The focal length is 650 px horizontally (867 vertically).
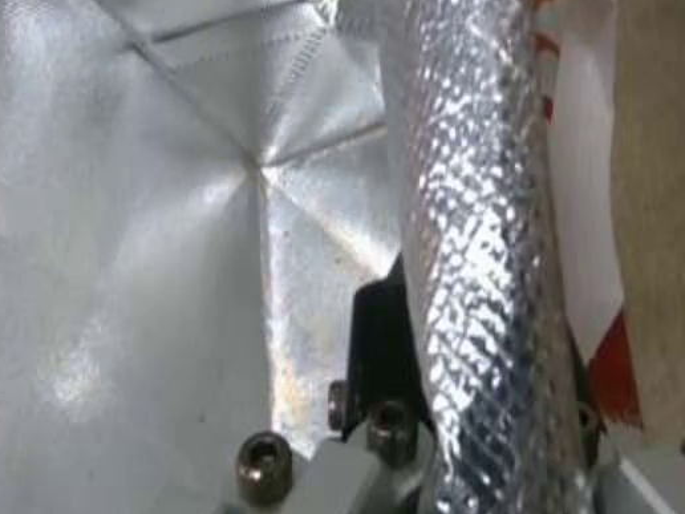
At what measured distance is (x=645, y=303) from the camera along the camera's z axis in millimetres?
643

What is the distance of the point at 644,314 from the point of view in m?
0.639

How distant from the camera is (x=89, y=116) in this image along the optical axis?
0.804 feet

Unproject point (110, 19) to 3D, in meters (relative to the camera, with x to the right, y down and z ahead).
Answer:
(-0.086, -0.066, 0.245)

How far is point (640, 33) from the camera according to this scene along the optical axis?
785 mm

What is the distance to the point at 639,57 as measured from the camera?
769mm

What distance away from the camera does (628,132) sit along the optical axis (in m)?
0.730

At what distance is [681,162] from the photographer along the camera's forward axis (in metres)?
0.696

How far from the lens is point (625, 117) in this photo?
74.0cm

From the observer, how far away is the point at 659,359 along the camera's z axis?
2.022ft
